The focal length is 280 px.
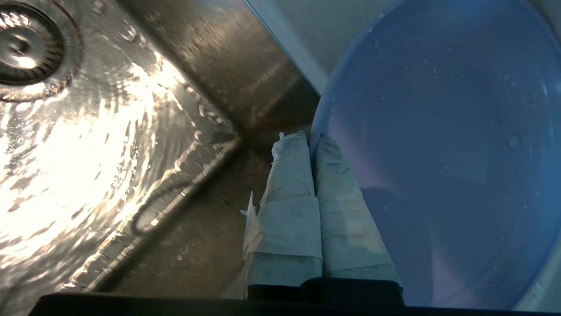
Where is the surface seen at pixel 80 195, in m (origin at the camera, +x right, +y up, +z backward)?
(-0.241, -0.045, -0.336)

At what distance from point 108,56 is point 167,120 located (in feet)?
0.325

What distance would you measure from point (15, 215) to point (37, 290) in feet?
0.297

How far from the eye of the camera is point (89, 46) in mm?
328

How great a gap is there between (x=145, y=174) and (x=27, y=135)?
128 millimetres

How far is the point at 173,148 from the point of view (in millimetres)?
377

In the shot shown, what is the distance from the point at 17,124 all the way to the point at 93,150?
0.245ft

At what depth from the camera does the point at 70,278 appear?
1.083 ft

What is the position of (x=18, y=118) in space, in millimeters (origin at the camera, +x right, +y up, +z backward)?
(-289, 44, -306)

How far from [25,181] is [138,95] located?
15.5cm

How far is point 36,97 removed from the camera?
311 millimetres

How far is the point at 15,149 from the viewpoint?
307 millimetres

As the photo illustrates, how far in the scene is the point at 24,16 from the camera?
11.80 inches

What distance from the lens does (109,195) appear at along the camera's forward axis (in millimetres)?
349

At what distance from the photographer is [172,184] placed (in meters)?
0.380

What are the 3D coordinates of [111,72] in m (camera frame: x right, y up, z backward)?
(-0.208, 0.105, -0.340)

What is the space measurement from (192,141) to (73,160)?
0.138 m

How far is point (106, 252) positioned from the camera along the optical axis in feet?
1.141
